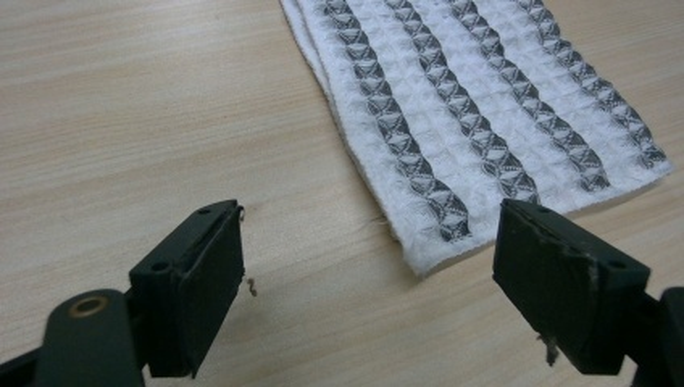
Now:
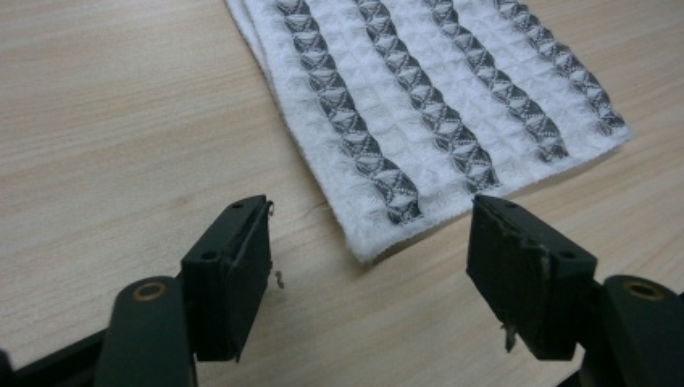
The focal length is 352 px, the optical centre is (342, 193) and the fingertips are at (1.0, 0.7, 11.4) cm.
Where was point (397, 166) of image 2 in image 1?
[448, 187]
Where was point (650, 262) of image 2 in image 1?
out of view
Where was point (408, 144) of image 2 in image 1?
[458, 168]
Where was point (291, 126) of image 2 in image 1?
[352, 146]
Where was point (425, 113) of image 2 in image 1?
[473, 140]
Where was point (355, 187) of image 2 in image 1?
[411, 205]
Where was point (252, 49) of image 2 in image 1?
[315, 73]
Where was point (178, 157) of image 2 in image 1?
[248, 168]
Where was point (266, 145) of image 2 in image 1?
[328, 162]
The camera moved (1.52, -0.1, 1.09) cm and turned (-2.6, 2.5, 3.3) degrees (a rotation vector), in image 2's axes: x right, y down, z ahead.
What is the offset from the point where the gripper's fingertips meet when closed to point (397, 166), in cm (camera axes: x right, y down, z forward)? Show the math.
In image 1: (448, 187)
Lens distortion: small
Without the rotation = (448, 187) rotated by (2.6, -2.5, -3.3) degrees = (431, 166)
Shift in x = 431 − 397 = 34 px
Pixels from centre = 431 − 342 = 89 px
Depth = (focal length × move right − pixels from centre × move ahead) ÷ shift = (352 × 1.52 − 89 × 1.09) ÷ 34 = (535.04 − 97.01) ÷ 34 = 438.03 ÷ 34 = 12.9 cm
Right of the camera = (x − centre x) × depth ÷ focal length = (397 − 342) × 12.9 ÷ 352 = 2.0 cm
Down from the camera = (y − centre y) × depth ÷ focal length = (166 − 193) × 12.9 ÷ 352 = -1.0 cm
From the fingertips = (right, down, depth) − fingertips = (2.0, -1.0, 12.9) − (1.0, 0.7, 11.4) = (1.0, -1.7, 1.5) cm
Is that point where the fingertips would close? no
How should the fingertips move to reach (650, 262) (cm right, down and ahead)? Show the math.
In image 1: out of view, so can't triangulate
Depth by eye ≈ 13.2 cm
Right of the camera ≈ 11.7 cm
Down from the camera ≈ 2.6 cm
From the fingertips = (right, down, depth) − fingertips = (11.7, 2.6, 13.2) − (1.0, 0.7, 11.4) = (10.7, 1.9, 1.8) cm
Is that point where the fingertips would close? no
